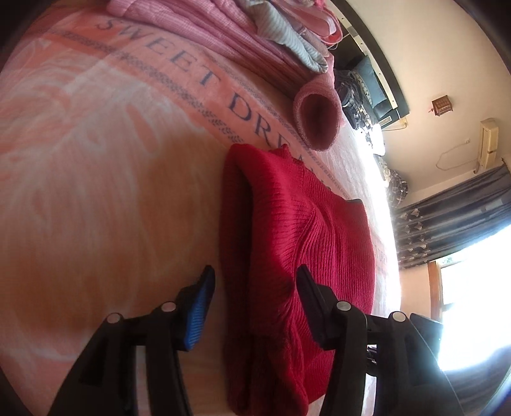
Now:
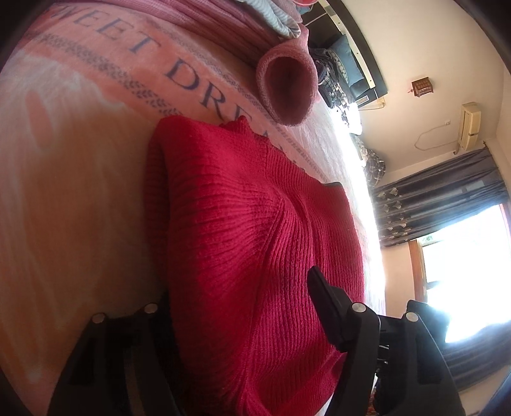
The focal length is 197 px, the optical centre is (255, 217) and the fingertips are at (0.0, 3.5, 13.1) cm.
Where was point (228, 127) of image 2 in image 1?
[277, 153]
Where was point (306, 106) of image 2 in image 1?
[332, 135]
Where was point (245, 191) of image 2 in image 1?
[292, 200]
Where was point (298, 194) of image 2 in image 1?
[325, 207]
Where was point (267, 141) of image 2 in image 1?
[302, 165]
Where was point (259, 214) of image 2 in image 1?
[299, 216]
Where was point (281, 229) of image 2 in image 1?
[314, 228]
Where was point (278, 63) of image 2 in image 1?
[310, 98]
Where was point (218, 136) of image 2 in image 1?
[274, 161]
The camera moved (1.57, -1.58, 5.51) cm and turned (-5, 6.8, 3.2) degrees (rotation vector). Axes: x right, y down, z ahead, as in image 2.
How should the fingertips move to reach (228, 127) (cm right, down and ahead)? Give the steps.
Same point in image 1: (277, 153)
Lens distortion: too large to triangulate
Depth by eye ≈ 15.4 cm
Right of the camera ≈ -2.2 cm
Down from the camera ≈ -7.6 cm
From the fingertips = (right, down, depth) - fingertips = (-2.2, -7.6, 15.4) - (0.0, 3.5, 13.1) = (-2.2, -11.1, 2.3) cm
Between the fingers? no
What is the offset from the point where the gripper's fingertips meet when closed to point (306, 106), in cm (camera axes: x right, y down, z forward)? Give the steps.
Same point in image 1: (332, 135)
Lens distortion: too large to triangulate
Depth by eye ≈ 22.4 cm
Right of the camera ≈ 6.8 cm
Down from the camera ≈ -14.7 cm
From the fingertips = (right, down, depth) - fingertips = (6.8, -14.7, 22.4) - (0.0, 3.5, 13.1) = (6.8, -18.2, 9.3) cm
Between the fingers? no
